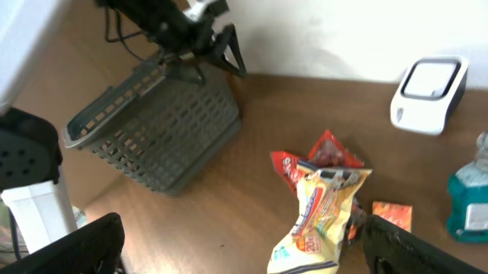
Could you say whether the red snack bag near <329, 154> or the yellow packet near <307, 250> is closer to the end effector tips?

the yellow packet

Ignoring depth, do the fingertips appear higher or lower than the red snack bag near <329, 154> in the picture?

lower

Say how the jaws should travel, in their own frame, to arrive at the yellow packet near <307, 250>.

right: 9.0 cm, down: 21.5 cm and forward: 17.3 cm

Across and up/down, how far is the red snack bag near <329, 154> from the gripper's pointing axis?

right: 16.9 cm and down: 16.2 cm

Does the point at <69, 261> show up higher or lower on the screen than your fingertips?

lower

